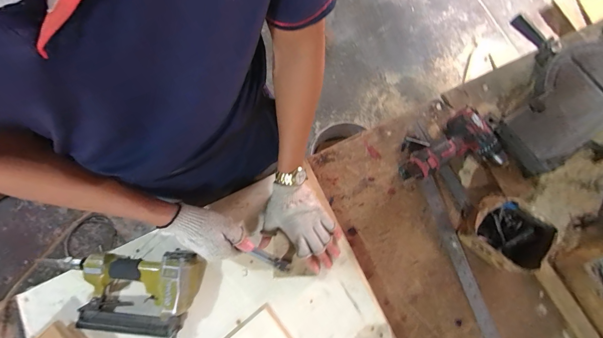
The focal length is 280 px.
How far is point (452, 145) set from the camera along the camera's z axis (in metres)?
0.574

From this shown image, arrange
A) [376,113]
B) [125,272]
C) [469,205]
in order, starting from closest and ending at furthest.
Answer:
1. [125,272]
2. [469,205]
3. [376,113]

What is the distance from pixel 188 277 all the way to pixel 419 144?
549 millimetres

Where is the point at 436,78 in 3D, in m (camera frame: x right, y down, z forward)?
(0.703, -0.474, 1.429)

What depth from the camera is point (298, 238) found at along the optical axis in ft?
1.773

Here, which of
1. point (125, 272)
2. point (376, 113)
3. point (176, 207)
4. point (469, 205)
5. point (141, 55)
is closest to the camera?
point (141, 55)

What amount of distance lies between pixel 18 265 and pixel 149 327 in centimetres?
127.9

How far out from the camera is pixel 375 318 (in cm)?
53.7

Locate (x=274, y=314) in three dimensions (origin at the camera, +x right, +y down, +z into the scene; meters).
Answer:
(-0.052, 0.283, 0.544)

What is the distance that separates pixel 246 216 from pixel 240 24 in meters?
0.409

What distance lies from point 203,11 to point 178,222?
33.4cm

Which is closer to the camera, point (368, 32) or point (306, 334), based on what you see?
point (306, 334)

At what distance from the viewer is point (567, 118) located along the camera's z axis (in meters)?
0.561

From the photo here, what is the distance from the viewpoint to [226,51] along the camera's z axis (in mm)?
270

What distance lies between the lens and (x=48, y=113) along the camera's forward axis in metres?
0.258

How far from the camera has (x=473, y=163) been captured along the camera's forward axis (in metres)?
0.619

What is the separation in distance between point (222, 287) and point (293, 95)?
0.396 meters

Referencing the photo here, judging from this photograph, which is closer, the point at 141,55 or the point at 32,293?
the point at 141,55

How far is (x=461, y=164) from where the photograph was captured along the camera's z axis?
2.013ft

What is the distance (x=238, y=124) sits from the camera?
1.306ft

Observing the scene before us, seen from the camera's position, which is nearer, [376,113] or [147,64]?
[147,64]

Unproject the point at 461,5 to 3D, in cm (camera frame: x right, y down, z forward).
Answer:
(88.2, -89.5, 150.1)

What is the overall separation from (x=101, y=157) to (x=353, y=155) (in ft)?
1.543
